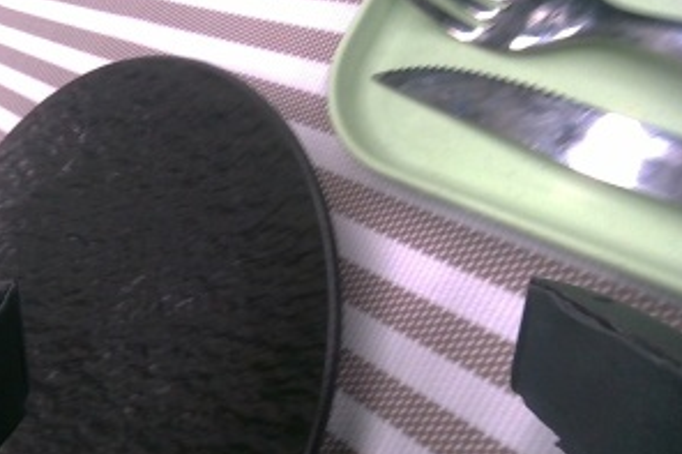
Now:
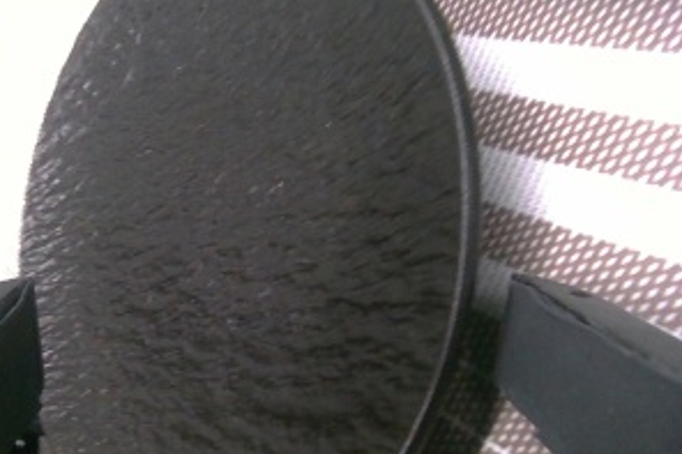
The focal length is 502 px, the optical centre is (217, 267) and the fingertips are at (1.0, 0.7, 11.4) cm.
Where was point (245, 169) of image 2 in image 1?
[161, 278]
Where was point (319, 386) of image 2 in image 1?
out of view
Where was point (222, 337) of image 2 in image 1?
[118, 423]
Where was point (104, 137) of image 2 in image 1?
[32, 213]
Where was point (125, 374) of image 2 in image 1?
[14, 445]
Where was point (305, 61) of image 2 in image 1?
[224, 206]
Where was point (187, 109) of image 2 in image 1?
[117, 212]
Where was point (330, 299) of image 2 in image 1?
[219, 407]
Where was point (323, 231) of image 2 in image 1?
[221, 349]
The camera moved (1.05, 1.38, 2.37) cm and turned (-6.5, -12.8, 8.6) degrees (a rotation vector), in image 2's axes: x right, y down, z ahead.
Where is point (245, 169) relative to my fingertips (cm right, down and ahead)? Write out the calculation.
In image 1: (161, 278)
Lens distortion: small
Corrected for the turn = (161, 278) rotated by (6.5, 12.8, -8.6) degrees = (271, 221)
Parallax in y = 221 - 169 = 52 px
Pixels from centre = 221 - 267 = -46 px
Depth = (focal length * move down - pixels from centre * move ahead) / parallax = (502 * 1.38 - (-46) * 2.37) / 52 = (692.76 - (-109.02)) / 52 = 801.78 / 52 = 15.4 cm
Right of the camera = (x - centre x) * depth / focal length = (245 - 217) * 15.4 / 502 = 0.9 cm
Down from the camera = (y - centre y) * depth / focal length = (169 - 267) * 15.4 / 502 = -3.0 cm
Offset = (right, down, depth) - fingertips = (0.9, -3.0, 15.4) - (1.0, 0.7, 11.4) = (-0.1, -3.7, 4.0) cm
If I closed now, would that point be between the fingertips? no
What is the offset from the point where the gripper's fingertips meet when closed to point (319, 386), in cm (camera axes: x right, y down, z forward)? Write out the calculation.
In image 1: out of view, so can't triangulate
Estimated depth: about 12.4 cm
Right of the camera = (x - centre x) * depth / focal length = (319 - 217) * 12.4 / 502 = 2.5 cm
Down from the camera = (y - centre y) * depth / focal length = (386 - 267) * 12.4 / 502 = 2.9 cm
Offset = (right, down, depth) - fingertips = (2.5, 2.9, 12.4) - (1.0, 0.7, 11.4) = (1.5, 2.2, 1.0) cm
If I closed now, would that point be between the fingertips? no
